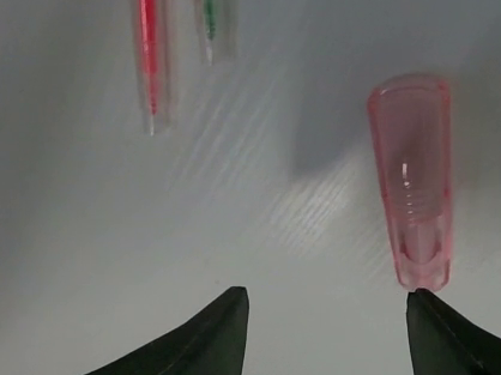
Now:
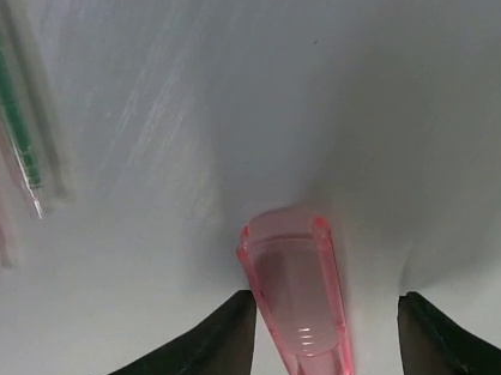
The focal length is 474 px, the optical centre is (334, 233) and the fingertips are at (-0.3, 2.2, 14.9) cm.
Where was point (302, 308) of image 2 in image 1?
[414, 171]
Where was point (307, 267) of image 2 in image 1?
[426, 126]
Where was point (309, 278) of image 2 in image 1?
[426, 138]
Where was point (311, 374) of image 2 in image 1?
[411, 245]
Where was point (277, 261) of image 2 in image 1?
[400, 116]
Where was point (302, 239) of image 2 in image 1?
[426, 91]
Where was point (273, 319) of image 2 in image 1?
[387, 178]
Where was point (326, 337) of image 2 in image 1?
[432, 207]
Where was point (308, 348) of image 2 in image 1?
[413, 216]
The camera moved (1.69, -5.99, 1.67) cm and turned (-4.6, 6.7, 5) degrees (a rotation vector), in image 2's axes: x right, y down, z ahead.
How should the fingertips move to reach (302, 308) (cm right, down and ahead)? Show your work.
Same point in image 1: (414, 171)
Lens distortion: small
Without the rotation = (414, 171) rotated by (4.6, -6.7, -5) degrees = (351, 128)
Parallax in y = 128 - 308 = -180 px
Pixels from centre = 128 - 233 = -105 px
Depth = (focal length * move down - pixels from centre * move ahead) / parallax = (474 * (-5.99) - (-105) * 1.67) / (-180) = (-2839.26 - (-175.35)) / (-180) = -2663.91 / (-180) = 14.8 cm
Right of the camera = (x - centre x) * depth / focal length = (302 - 334) * 14.8 / 474 = -1.0 cm
Down from the camera = (y - centre y) * depth / focal length = (308 - 233) * 14.8 / 474 = 2.3 cm
Offset = (right, down, depth) - fingertips = (-1.0, 2.3, 14.8) - (-0.3, 2.2, 14.9) = (-0.7, 0.1, -0.1) cm
Is that point where the fingertips would close? yes
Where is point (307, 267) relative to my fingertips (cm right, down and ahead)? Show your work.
Same point in image 1: (426, 126)
Lens distortion: small
Without the rotation = (426, 126) rotated by (4.6, -6.7, -5) degrees = (360, 82)
Parallax in y = 82 - 267 = -185 px
Pixels from centre = 82 - 233 = -151 px
Depth = (focal length * move down - pixels from centre * move ahead) / parallax = (474 * (-5.99) - (-151) * 1.67) / (-185) = (-2839.26 - (-252.17)) / (-185) = -2587.09 / (-185) = 14.0 cm
Right of the camera = (x - centre x) * depth / focal length = (307 - 334) * 14.0 / 474 = -0.8 cm
Down from the camera = (y - centre y) * depth / focal length = (267 - 233) * 14.0 / 474 = 1.0 cm
Offset = (right, down, depth) - fingertips = (-0.8, 1.0, 14.0) - (-0.3, 2.2, 14.9) = (-0.5, -1.2, -0.9) cm
Is that point where the fingertips would close? maybe
